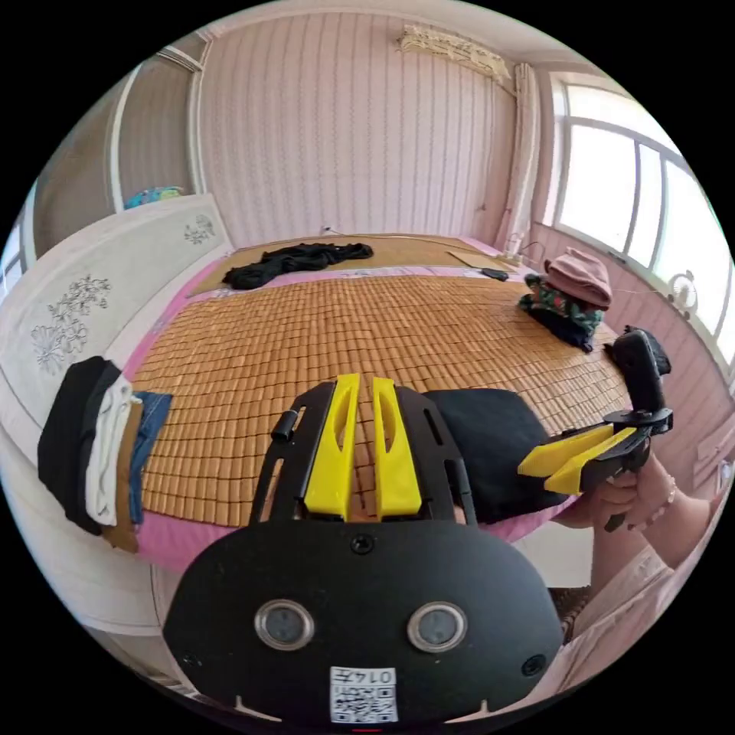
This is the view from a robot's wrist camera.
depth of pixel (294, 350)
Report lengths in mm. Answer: 670
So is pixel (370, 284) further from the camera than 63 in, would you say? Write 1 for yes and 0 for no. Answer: 0
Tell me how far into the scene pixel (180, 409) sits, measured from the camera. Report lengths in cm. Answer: 48.9
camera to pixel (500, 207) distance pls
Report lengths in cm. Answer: 196.5
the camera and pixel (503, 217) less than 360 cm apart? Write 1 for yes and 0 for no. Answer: 1
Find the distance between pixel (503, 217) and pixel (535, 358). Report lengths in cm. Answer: 259.8
